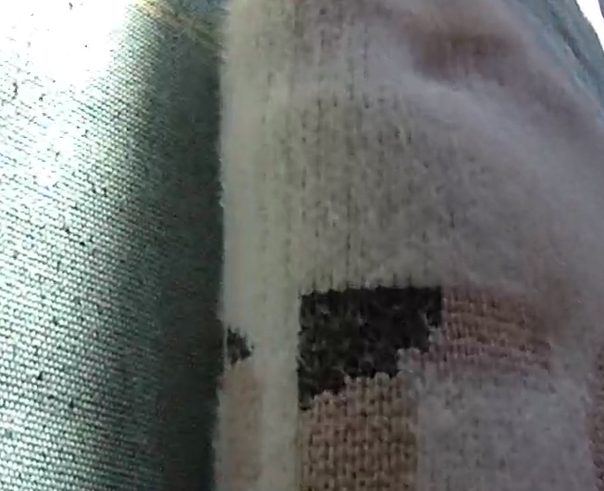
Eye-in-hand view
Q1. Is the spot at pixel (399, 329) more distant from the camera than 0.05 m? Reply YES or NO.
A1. YES

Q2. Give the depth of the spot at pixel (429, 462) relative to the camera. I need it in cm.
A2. Approx. 10.6 cm

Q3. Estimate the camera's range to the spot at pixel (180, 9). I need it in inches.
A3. Approx. 7.3 in

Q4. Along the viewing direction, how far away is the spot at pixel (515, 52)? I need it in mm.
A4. Approx. 179 mm

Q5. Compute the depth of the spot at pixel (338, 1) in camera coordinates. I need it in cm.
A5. Approx. 15.0 cm

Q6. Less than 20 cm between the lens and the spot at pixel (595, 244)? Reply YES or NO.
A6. YES

